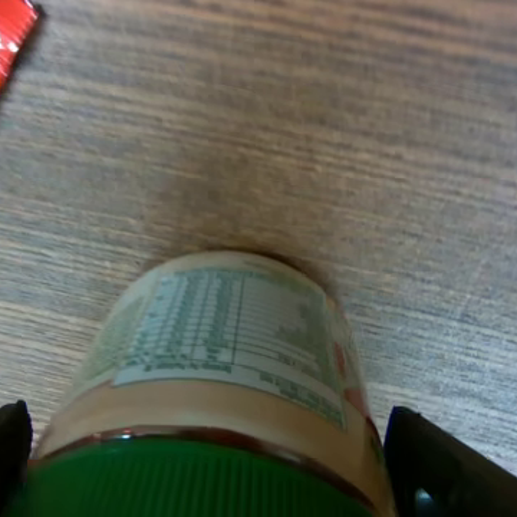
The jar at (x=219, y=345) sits 1.0 inches from the gripper's fingertips.
